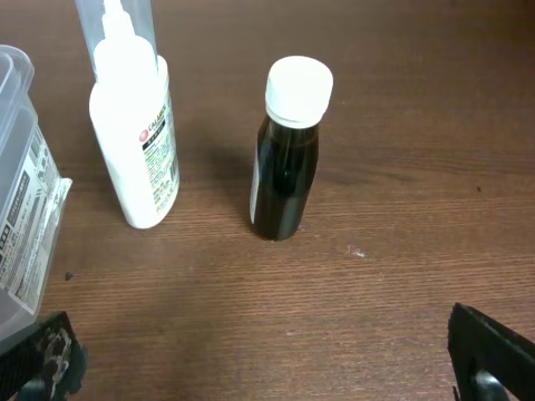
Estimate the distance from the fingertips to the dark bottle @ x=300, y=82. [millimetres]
113
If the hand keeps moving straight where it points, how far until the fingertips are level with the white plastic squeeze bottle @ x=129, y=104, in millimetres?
99
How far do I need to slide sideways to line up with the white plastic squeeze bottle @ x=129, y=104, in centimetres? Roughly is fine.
5 left
